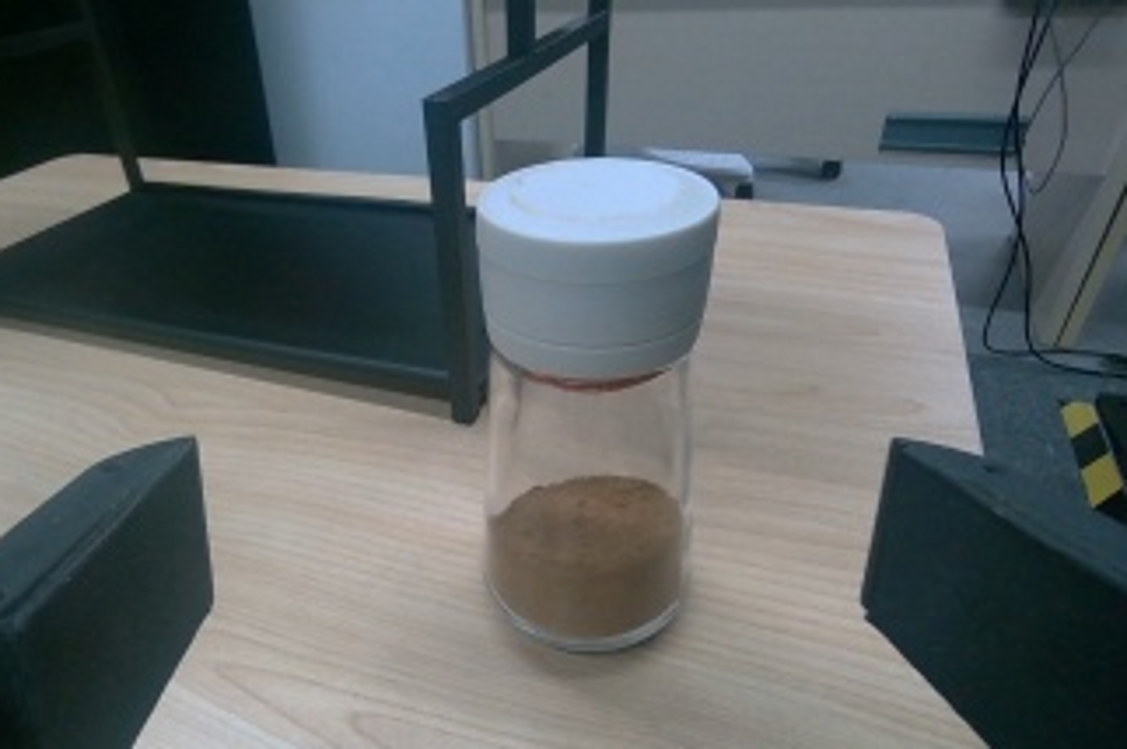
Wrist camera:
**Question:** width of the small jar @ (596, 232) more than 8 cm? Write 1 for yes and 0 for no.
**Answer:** 0

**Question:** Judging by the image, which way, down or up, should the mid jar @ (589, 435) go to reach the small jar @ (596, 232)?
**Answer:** Up

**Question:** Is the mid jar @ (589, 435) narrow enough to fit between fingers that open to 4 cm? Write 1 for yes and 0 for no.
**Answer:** 0

